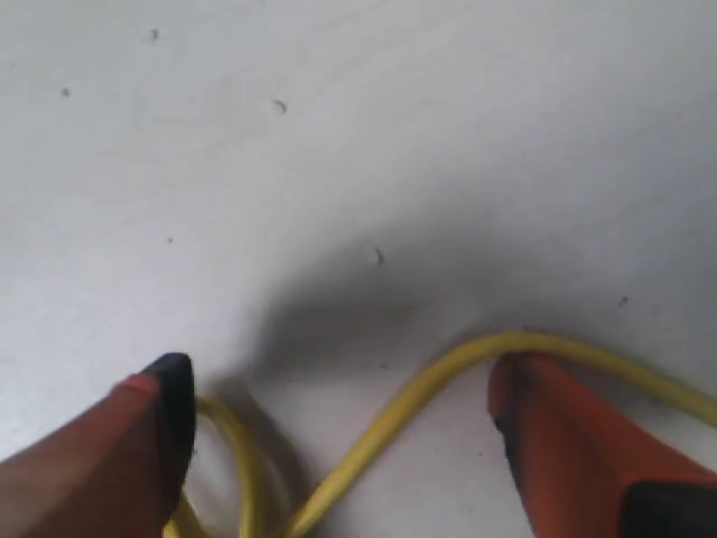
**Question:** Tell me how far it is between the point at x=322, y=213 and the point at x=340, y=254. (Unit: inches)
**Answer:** Approx. 0.4in.

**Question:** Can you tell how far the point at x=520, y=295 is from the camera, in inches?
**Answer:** Approx. 5.0in.

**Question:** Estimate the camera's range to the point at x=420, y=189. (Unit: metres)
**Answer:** Approx. 0.128m.

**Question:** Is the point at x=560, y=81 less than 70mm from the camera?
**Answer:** No.

